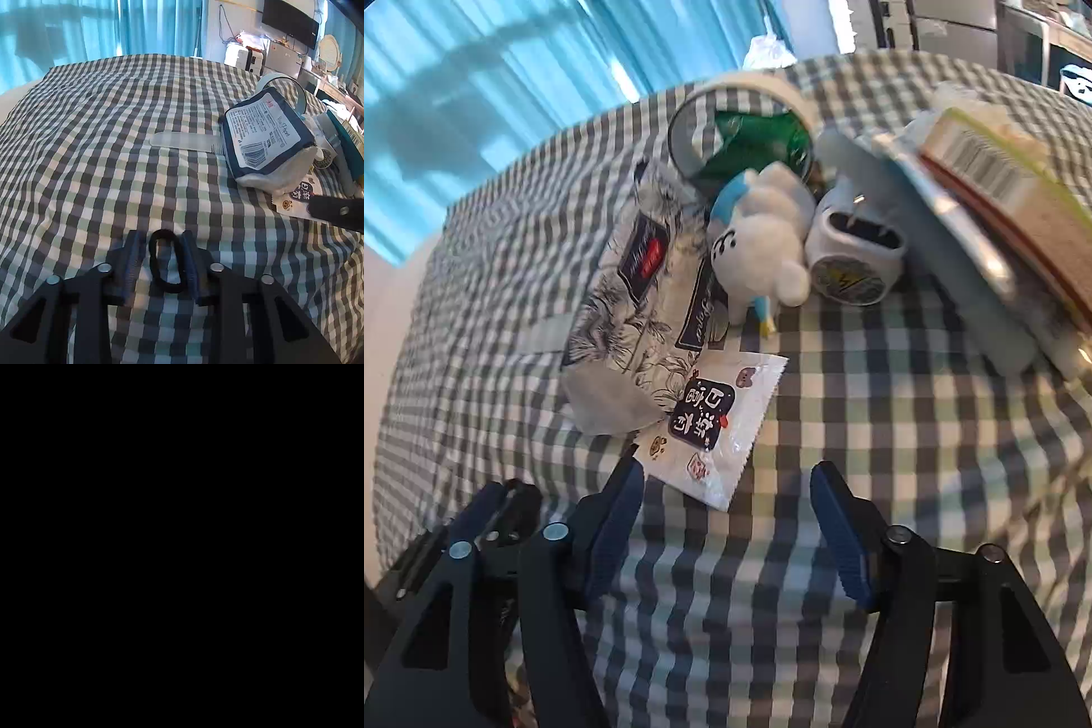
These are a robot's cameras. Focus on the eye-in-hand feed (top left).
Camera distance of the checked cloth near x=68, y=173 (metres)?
Roughly 0.133 m.

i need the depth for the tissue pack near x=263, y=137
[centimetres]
Roughly 14.3 cm.

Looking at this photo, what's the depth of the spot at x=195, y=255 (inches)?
Roughly 3.4 in.

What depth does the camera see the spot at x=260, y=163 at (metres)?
Roughly 0.134 m.

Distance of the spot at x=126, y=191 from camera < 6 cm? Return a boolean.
False

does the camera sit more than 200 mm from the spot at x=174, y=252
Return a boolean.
False

